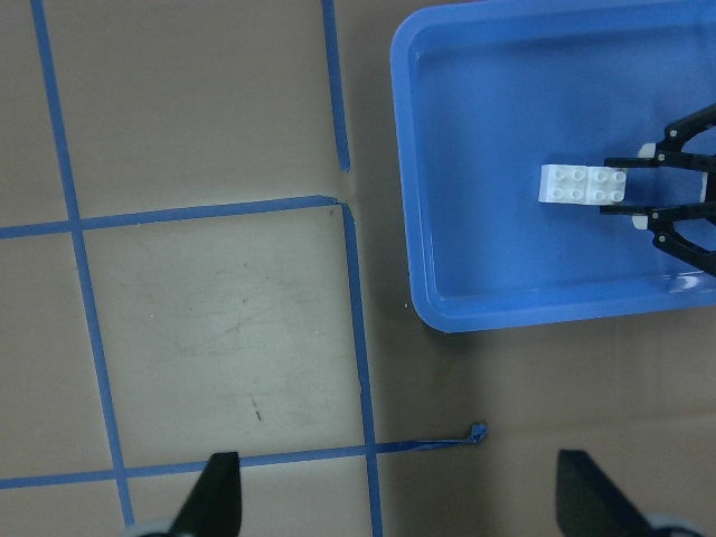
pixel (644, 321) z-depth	48.3cm
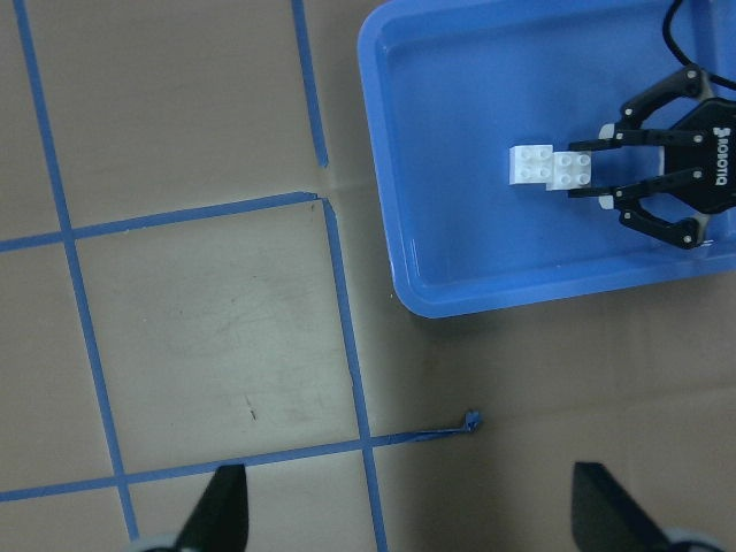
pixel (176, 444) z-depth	51.4cm
